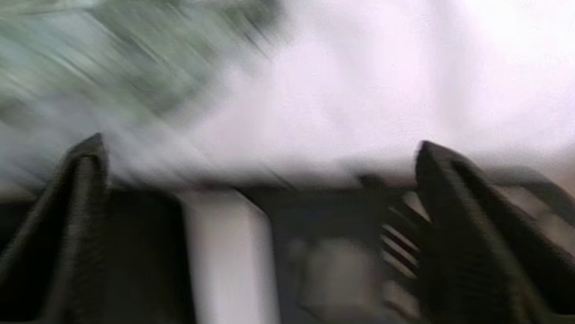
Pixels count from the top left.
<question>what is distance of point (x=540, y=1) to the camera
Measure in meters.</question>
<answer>I'd estimate 0.303 meters.</answer>
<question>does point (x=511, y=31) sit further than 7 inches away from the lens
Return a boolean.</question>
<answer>True</answer>
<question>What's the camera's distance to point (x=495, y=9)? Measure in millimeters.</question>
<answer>I'd estimate 306 millimeters.</answer>
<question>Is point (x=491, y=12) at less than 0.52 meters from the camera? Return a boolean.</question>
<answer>True</answer>
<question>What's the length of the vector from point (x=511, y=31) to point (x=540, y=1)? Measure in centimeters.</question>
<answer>My estimate is 2.0 centimeters.</answer>
